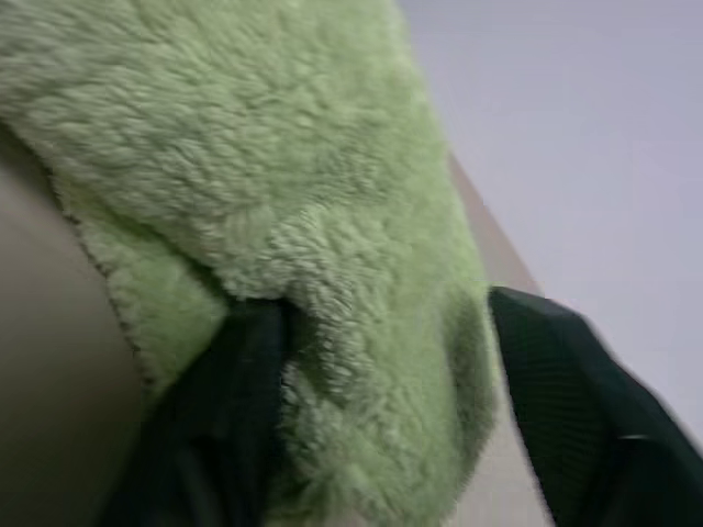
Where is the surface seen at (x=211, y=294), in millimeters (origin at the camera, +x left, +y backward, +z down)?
(27, -82, 6)

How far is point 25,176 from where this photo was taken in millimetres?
76

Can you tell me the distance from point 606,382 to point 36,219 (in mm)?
99

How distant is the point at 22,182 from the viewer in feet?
0.25

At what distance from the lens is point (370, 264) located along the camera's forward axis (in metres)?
0.08

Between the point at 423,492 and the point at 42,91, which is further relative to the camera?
the point at 423,492

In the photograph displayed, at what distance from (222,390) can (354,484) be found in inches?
1.33

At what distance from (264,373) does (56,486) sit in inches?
1.40

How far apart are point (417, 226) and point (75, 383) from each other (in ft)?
0.23

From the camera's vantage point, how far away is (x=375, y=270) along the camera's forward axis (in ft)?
0.27

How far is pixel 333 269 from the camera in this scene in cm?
7.8

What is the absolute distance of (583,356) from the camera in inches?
2.75

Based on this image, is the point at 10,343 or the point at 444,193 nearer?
the point at 10,343

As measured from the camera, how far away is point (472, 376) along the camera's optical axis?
106 millimetres

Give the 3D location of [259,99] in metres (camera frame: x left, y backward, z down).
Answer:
(0.015, -0.068, -0.026)

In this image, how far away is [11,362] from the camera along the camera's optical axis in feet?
0.22

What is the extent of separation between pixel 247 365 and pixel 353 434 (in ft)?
0.09

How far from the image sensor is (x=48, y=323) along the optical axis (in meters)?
0.07

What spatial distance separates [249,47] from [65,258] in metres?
0.05

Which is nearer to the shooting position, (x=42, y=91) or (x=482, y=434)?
(x=42, y=91)

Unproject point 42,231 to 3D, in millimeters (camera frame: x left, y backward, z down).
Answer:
(55, -76, -6)
